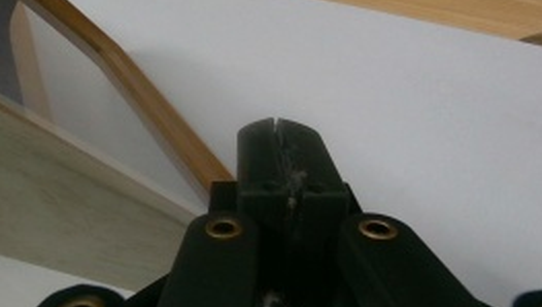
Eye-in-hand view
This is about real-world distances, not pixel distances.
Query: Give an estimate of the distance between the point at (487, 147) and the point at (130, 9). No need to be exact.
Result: 296 millimetres.
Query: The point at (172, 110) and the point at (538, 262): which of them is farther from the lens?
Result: The point at (172, 110).
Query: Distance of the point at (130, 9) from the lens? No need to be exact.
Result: 375 millimetres.
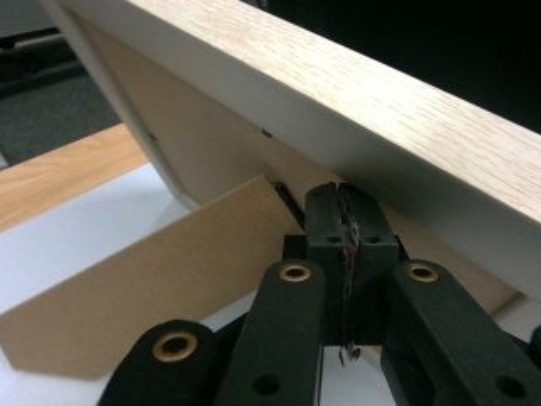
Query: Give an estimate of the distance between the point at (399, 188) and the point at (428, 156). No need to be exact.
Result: 11 millimetres.
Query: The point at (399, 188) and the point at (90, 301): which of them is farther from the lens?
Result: The point at (90, 301).
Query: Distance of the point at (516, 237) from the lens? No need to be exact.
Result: 78 millimetres.
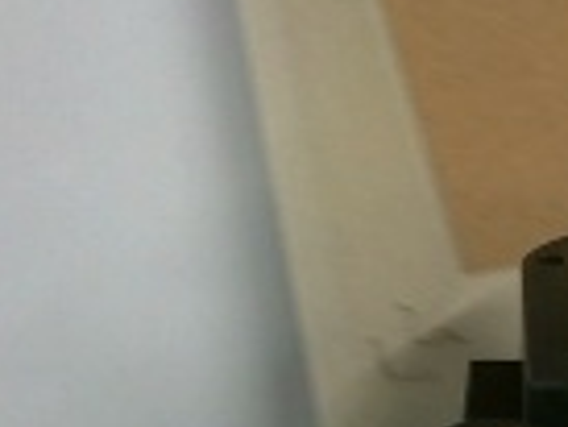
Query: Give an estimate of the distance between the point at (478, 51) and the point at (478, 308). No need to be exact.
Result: 66 millimetres.
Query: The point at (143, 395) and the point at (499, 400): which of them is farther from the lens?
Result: The point at (143, 395).
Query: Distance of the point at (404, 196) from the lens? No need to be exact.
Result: 133 millimetres.
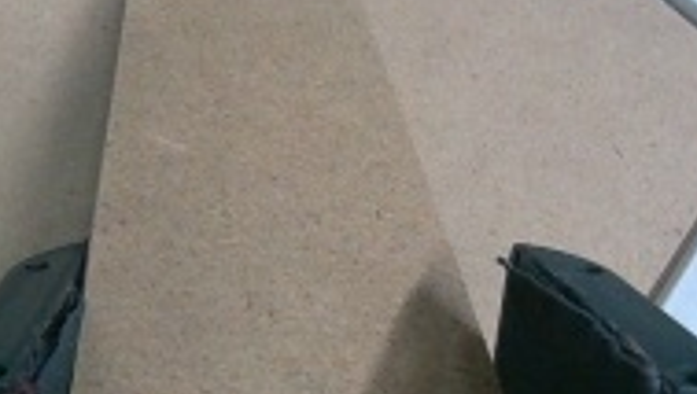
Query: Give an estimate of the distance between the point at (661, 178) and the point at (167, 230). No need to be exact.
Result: 119 millimetres.
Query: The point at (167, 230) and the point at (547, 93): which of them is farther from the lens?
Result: The point at (547, 93).
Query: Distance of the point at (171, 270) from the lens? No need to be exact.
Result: 92 millimetres.
